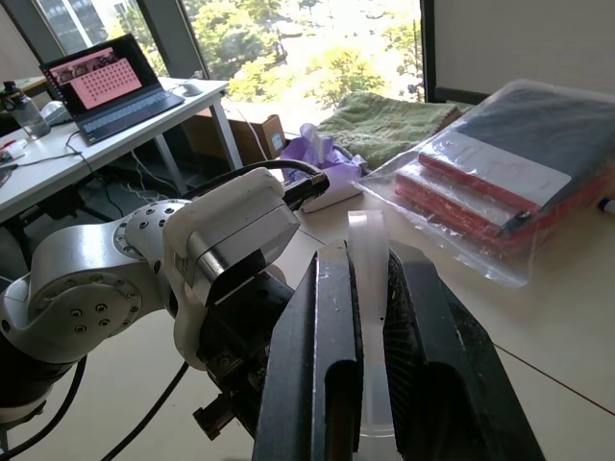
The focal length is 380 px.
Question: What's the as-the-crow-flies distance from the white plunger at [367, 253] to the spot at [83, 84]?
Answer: 1.169 m

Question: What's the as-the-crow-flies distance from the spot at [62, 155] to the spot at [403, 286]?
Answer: 1.072 m

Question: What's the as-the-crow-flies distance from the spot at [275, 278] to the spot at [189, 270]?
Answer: 0.062 m

